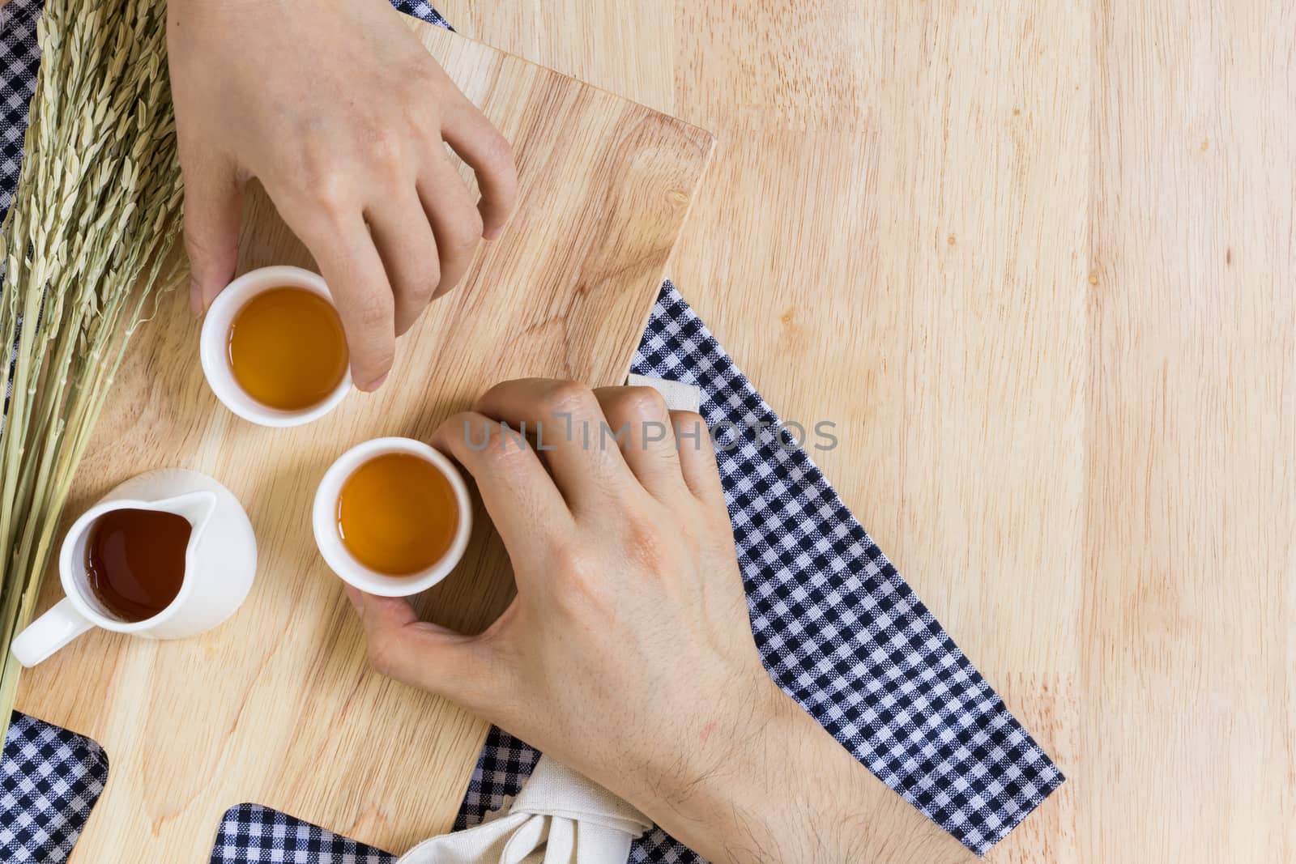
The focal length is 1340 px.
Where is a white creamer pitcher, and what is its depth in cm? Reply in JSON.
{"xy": [201, 563], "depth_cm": 39.5}
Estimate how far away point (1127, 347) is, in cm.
50.4
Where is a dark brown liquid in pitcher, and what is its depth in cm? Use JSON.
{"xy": [136, 561], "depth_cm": 41.7}
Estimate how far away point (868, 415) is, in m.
0.491
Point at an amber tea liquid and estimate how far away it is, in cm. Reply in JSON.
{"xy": [288, 349], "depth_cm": 42.6}
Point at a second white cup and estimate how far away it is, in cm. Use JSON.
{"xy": [340, 548], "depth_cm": 42.0}
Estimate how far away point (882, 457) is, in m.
0.490
